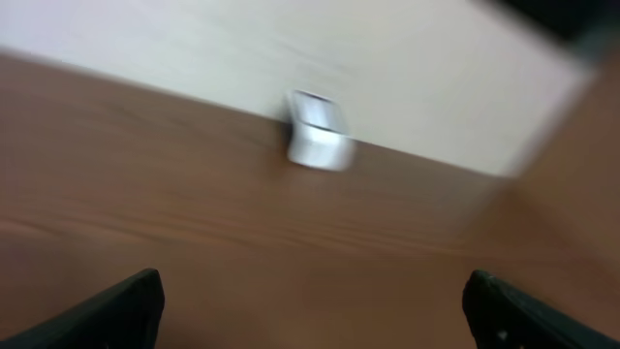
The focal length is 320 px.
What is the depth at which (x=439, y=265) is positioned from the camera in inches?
18.20

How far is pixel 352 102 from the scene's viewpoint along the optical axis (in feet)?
2.232

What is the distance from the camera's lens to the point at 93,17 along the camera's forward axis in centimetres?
44.3

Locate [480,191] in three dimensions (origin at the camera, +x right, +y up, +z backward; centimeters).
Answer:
(45.6, -4.4, -84.6)

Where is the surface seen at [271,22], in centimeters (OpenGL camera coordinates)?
(-6.8, 25.7, -52.8)

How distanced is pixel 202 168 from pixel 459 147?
75.0 centimetres

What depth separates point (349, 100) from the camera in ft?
2.211

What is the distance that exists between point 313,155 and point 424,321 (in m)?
0.286

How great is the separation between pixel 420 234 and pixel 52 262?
18.39 inches

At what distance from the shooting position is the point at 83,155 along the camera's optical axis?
335mm

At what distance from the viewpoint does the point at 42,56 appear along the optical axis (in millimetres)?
450

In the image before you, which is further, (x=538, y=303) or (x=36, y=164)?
(x=36, y=164)

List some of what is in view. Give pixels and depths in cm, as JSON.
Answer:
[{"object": "counter", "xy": [194, 241], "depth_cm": 30.7}]

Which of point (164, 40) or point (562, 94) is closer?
point (164, 40)

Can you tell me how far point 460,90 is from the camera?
30.24 inches

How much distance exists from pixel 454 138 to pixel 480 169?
20.9 centimetres

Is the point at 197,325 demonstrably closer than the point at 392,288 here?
Yes

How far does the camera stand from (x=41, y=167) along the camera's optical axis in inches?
11.83
